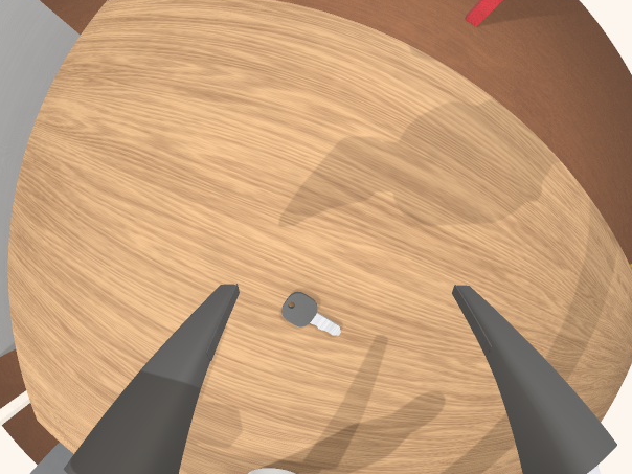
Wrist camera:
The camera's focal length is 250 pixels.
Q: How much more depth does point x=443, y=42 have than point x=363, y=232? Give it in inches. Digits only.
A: 24
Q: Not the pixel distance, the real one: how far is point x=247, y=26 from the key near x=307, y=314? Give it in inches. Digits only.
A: 8
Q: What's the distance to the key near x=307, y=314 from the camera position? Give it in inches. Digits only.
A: 5
